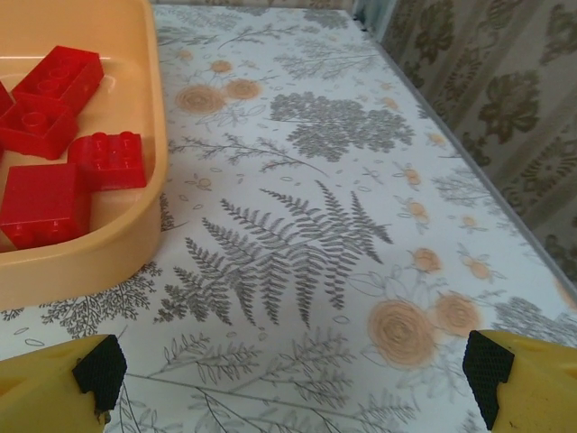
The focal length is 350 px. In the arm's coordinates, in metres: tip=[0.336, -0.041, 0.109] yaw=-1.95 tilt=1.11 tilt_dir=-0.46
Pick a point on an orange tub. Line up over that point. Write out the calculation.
Orange tub: pixel (90, 262)
Going straight down, the gripper lands at: (264, 413)
Offset right in the image: about -0.079 m
Offset up in the image: about 0.047 m
Image right, in the arm's axes = (cos(yaw), sin(yaw)) = (cos(-1.95), sin(-1.95)) = (-0.370, -0.929)
Image up, in the arm's axes = (-sin(yaw), cos(yaw)) = (0.929, -0.370)
Move = offset right * image right + offset up * image up = -0.079 * (-0.370, -0.929) + 0.047 * (0.929, -0.370) = (0.073, 0.056) m
Target = tip + move = (0.336, -0.041) + (0.073, 0.056) = (0.409, 0.015) m
Length of the move = sqrt(0.073^2 + 0.056^2) = 0.092 m
Lined up before moving (within 0.02 m)? 0.092 >= 0.02, so no
